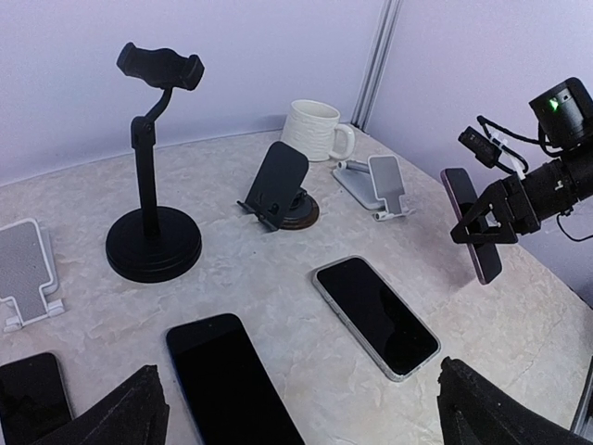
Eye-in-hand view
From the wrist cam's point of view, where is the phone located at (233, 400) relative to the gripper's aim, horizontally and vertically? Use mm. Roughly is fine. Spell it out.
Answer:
Left fifty-one millimetres / down one hundred thirty-nine millimetres.
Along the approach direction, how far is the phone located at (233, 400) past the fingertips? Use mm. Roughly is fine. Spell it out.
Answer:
Eighty-two millimetres.
